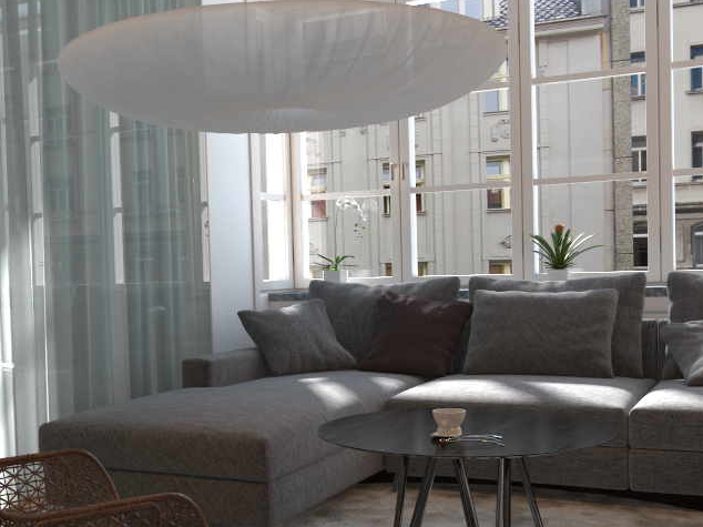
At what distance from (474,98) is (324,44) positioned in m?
61.8

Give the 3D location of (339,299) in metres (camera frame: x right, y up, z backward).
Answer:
(-0.06, -0.18, -5.07)

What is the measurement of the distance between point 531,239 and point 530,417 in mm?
2418

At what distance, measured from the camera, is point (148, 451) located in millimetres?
3311

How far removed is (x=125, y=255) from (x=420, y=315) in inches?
56.2

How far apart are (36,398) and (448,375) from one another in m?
1.92

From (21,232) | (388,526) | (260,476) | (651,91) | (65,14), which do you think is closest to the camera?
(260,476)

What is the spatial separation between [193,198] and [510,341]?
171 centimetres

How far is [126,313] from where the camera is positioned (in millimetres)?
4358

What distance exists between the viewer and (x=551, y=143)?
60814 millimetres

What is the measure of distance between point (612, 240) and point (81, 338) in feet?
188

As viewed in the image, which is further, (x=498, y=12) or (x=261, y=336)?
(x=498, y=12)

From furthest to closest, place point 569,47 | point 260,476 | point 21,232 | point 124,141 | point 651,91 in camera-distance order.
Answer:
point 569,47
point 651,91
point 124,141
point 21,232
point 260,476

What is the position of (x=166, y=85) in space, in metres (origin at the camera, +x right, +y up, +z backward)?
(-0.54, 0.52, -2.85)

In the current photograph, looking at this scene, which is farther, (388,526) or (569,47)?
(569,47)

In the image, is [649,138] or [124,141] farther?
[649,138]

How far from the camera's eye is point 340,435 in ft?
9.05

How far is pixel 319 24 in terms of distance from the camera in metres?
2.60

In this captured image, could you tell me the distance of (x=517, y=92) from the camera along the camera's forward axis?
535 centimetres

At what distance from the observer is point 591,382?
415cm

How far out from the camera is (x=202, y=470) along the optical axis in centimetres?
323

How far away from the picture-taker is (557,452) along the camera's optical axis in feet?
8.12

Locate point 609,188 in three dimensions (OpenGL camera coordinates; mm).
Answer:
(15007, 4364, -59028)
